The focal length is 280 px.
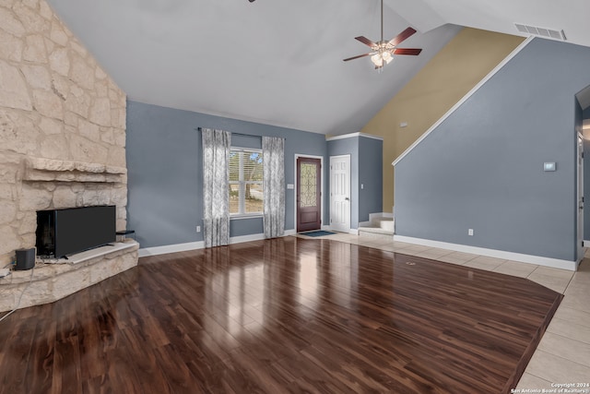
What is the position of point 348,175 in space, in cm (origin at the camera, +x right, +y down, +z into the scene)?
(145, -57, 766)

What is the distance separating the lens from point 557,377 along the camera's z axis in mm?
1886

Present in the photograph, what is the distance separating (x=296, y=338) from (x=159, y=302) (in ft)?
5.60

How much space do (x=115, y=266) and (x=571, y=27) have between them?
6.36m

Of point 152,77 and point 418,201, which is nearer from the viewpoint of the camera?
point 152,77

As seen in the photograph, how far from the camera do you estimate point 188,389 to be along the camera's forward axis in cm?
178

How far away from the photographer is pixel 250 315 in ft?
9.29

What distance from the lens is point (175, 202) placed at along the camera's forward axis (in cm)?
555

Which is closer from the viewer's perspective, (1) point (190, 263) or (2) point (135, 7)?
(2) point (135, 7)

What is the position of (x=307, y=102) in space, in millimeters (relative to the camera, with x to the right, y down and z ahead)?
(293, -2215, 6691)

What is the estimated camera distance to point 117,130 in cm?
472

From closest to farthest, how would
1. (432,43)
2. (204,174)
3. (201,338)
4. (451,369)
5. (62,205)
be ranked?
(451,369)
(201,338)
(62,205)
(204,174)
(432,43)

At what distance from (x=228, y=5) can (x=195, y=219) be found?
3.80m

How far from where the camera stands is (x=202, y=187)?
19.3ft

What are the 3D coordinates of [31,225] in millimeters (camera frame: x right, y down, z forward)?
(-3114, 338, 3361)

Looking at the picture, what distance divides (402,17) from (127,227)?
21.7ft

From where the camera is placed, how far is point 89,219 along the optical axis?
3906mm

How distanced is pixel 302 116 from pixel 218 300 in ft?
16.8

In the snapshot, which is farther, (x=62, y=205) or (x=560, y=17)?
(x=62, y=205)

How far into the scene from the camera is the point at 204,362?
2061mm

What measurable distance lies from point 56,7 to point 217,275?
403 cm

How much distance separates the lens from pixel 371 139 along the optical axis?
7.85 meters

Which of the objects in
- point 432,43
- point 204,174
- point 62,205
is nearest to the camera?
point 62,205
